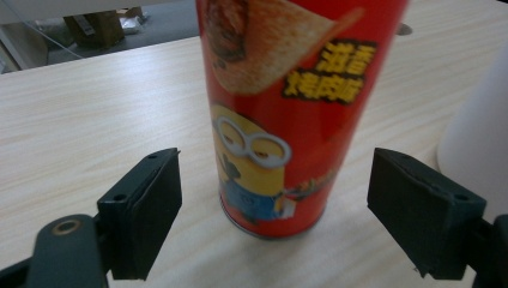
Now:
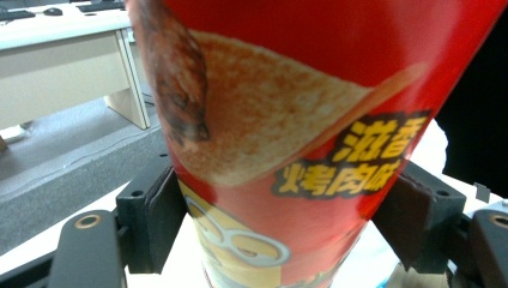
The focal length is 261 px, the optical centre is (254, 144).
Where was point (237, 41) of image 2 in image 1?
moved
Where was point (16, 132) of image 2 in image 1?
[132, 24]
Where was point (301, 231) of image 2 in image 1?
moved
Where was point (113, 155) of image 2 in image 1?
hidden
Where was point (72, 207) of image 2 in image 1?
hidden
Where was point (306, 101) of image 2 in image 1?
moved
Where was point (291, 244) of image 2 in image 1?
moved
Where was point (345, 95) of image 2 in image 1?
moved
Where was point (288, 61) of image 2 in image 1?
moved
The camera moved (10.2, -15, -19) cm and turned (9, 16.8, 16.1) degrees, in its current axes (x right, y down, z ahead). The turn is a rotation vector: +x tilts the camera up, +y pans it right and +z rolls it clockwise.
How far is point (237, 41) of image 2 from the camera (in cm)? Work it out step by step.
In image 1: it moved, so can't triangulate
Depth ~ 3.6 cm
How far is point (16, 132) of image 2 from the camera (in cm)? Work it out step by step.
In image 1: (132, 24)
Lens distortion: small
With the camera's turn undone = (132, 24) rotated by (-9, -16.8, -16.1) degrees = (1, 105)
Disparity in y = 105 - 132 = -27 px
Pixels from centre = 105 - 144 = -39 px
Depth = (focal length * move down - pixels from centre * move ahead) / disparity = (261 * (-15) - (-39) * (-19)) / (-27) = (-3915 - 741) / (-27) = -4656 / (-27) = 172.4 cm
